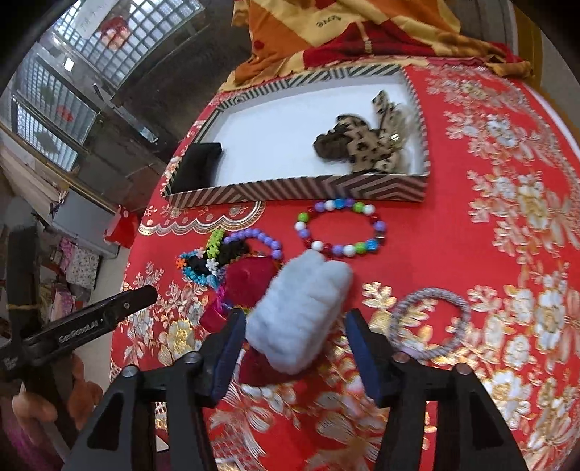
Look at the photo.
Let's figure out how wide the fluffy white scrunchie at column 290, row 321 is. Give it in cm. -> 4.9 centimeters
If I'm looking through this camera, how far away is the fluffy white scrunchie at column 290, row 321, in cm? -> 13.0 centimeters
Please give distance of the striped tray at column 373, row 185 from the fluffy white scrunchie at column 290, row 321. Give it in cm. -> 12.0 centimeters
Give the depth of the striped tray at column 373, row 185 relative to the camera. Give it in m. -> 0.163 meters
